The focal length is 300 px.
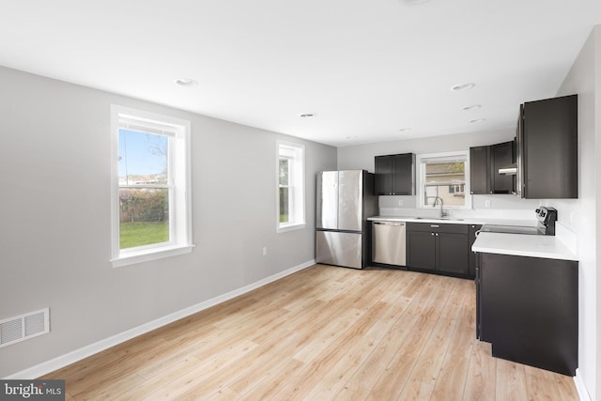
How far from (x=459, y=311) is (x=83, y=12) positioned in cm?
418

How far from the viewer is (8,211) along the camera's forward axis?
7.25 feet

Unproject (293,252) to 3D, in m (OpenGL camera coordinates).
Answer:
(-0.12, -0.89, -5.18)

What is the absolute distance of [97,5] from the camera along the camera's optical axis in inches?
60.1

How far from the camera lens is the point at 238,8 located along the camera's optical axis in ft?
5.19

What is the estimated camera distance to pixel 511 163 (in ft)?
14.7

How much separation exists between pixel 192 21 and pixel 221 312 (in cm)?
296

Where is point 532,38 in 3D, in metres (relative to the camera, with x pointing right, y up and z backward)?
(1.49, 1.03, -1.92)

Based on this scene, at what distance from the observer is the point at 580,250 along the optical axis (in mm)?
2100

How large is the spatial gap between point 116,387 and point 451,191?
5.27 meters

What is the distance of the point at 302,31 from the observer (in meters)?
1.81

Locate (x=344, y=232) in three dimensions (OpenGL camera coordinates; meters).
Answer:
(0.79, -0.58, -5.43)

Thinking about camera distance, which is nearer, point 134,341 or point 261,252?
point 134,341

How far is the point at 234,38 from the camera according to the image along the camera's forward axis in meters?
1.89

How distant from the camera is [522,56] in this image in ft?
7.16

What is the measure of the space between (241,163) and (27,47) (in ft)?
8.04

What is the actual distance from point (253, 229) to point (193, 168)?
127cm

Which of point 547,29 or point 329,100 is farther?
point 329,100

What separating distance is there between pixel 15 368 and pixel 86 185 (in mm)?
1447

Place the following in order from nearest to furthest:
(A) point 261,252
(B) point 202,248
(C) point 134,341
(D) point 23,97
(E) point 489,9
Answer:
(E) point 489,9
(D) point 23,97
(C) point 134,341
(B) point 202,248
(A) point 261,252

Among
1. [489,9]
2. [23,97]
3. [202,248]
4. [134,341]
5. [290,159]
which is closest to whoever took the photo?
[489,9]

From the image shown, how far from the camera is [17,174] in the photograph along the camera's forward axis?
225cm

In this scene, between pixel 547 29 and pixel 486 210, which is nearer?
pixel 547 29
